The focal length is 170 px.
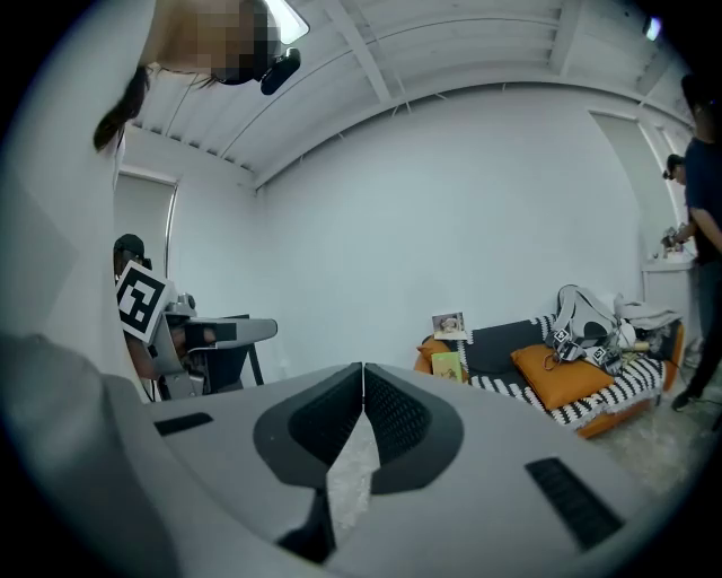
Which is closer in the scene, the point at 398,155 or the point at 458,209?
the point at 458,209

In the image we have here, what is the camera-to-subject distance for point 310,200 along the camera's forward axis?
5.508 feet

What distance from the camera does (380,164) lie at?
4.396ft

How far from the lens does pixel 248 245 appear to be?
6.178 feet

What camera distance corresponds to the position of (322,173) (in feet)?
5.292

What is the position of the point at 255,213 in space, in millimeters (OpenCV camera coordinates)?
(-1449, -950, 2018)

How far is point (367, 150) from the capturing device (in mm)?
1391

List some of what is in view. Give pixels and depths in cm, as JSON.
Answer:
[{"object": "book", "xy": [448, 367], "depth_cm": 89.3}]

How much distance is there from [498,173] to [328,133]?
162.9cm

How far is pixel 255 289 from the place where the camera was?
6.224 ft

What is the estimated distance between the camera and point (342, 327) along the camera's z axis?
1540 mm

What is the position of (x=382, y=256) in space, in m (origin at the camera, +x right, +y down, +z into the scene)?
(0.172, -0.215, 1.358)

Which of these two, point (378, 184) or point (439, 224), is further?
point (378, 184)

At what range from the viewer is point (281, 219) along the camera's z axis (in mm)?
1880

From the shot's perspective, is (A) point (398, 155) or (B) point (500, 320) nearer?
(B) point (500, 320)

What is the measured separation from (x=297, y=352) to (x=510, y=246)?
7.328ft

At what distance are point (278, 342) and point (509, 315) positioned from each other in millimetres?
2358

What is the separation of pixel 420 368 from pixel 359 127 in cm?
228.0
